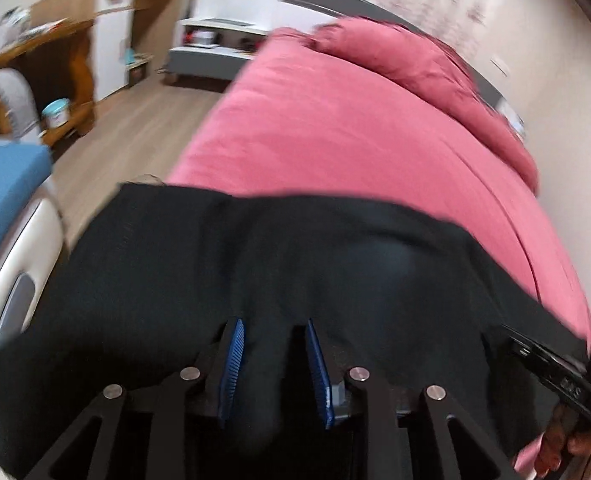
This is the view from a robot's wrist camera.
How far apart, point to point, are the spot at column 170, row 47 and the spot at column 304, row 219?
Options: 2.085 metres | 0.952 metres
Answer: 2.085 metres
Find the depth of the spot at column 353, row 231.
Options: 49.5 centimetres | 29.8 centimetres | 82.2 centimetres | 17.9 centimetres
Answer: 17.9 centimetres
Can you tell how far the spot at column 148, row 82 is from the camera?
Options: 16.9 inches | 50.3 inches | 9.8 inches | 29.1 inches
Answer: 50.3 inches
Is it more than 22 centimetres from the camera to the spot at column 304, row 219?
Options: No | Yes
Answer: No
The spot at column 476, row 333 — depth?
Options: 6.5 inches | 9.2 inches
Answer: 6.5 inches
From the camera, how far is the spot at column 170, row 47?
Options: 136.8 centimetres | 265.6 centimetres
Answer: 136.8 centimetres
